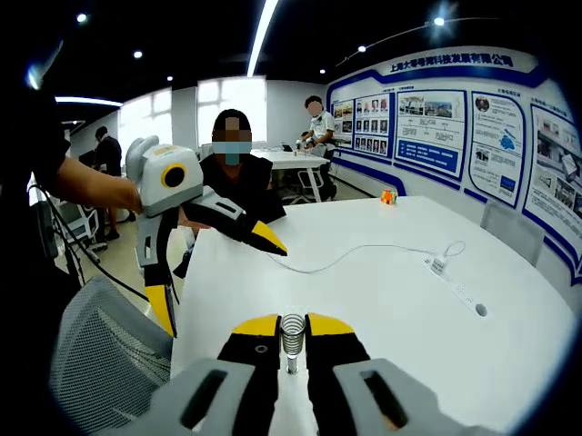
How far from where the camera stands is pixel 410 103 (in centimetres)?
184.7

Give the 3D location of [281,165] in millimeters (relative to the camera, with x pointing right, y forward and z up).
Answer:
(-144, 2051, 656)

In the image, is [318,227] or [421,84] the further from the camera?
[421,84]

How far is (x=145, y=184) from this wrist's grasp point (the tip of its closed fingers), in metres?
0.174

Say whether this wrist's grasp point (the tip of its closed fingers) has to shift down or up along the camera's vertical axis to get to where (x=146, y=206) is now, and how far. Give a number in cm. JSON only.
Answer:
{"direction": "up", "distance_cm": 8.0}

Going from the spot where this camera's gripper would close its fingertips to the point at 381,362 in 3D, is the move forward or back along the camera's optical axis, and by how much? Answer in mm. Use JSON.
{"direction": "back", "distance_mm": 76}

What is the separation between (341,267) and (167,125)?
5019 millimetres

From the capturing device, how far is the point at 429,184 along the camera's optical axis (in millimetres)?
1953

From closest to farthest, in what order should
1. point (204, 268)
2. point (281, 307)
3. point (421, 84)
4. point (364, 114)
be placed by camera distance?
1. point (281, 307)
2. point (204, 268)
3. point (421, 84)
4. point (364, 114)

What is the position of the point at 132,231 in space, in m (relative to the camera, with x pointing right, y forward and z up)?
(-2.502, 2.183, -0.094)

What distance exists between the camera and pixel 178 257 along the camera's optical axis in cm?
172.3

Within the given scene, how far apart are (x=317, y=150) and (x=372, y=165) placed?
1.159m

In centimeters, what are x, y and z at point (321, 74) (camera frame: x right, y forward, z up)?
(66.0, 360.6, 370.8)

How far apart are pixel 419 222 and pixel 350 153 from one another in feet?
11.047

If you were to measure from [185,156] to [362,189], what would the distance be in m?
3.660

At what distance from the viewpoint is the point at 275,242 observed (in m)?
0.212

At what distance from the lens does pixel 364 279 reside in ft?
1.257

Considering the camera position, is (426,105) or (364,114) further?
(364,114)

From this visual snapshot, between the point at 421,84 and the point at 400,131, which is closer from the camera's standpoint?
the point at 421,84

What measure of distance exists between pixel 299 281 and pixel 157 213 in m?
0.297

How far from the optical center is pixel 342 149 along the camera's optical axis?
3879 millimetres

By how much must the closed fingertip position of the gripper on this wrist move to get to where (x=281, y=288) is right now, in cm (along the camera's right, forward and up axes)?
(-3.0, 24.0, -6.4)

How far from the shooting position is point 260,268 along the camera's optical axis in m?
0.421

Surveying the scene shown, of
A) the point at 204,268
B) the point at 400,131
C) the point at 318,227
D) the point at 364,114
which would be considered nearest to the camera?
the point at 204,268

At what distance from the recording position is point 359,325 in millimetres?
278

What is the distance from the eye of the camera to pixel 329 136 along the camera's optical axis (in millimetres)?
2351

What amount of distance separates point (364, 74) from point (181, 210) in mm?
3811
